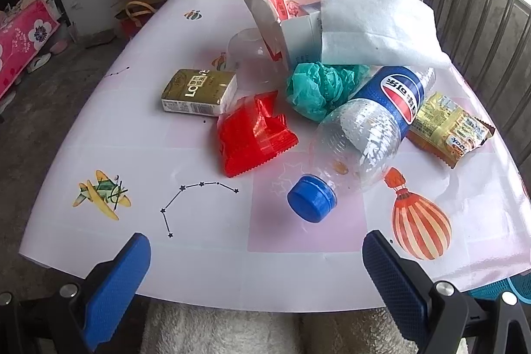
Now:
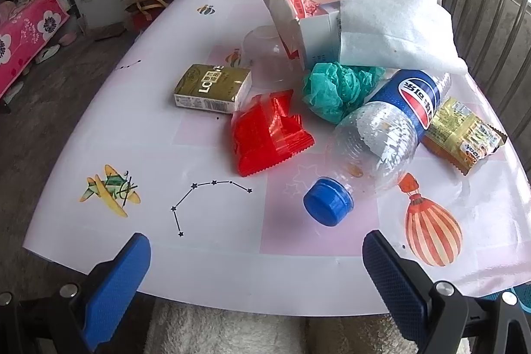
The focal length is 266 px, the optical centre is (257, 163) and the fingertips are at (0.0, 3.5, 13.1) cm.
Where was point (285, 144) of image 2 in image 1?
[269, 144]
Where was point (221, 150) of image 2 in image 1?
[208, 152]
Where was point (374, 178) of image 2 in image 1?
[359, 174]
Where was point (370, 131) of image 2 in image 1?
[352, 128]
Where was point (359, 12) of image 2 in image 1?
[340, 11]
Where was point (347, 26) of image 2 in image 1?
[328, 25]
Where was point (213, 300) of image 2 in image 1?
[206, 300]
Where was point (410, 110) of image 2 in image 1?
[393, 105]
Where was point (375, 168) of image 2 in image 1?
[358, 164]
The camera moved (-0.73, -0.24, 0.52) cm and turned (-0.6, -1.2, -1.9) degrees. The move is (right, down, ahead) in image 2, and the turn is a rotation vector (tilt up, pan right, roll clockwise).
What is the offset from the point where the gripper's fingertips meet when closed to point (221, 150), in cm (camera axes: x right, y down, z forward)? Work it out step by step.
In image 1: (208, 152)
Lens distortion: small
Corrected for the turn = (208, 152) rotated by (0.6, 1.2, 1.9) degrees = (214, 148)
Parallax in x = 214 - 221 = -7 px, too small to triangulate
Depth by eye ≈ 25.6 cm
Right of the camera = (x - centre x) × depth / focal length = (221 - 257) × 25.6 / 266 = -3.5 cm
Down from the camera = (y - centre y) × depth / focal length = (150 - 163) × 25.6 / 266 = -1.3 cm
From the fingertips = (right, down, depth) - fingertips = (-3.5, -1.3, 25.6) - (0.0, 3.5, 13.1) = (-3.5, -4.8, 12.5) cm
Would closing now pinch that exact spot? no
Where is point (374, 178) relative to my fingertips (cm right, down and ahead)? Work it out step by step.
In image 1: (359, 174)
Lens distortion: too large to triangulate
Depth by eye ≈ 18.3 cm
Right of the camera ≈ 8.7 cm
Down from the camera ≈ 1.2 cm
From the fingertips = (right, down, depth) - fingertips = (8.7, 1.2, 18.3) - (0.0, 3.5, 13.1) = (8.7, -2.3, 5.2) cm
Would closing now pinch that exact spot? no
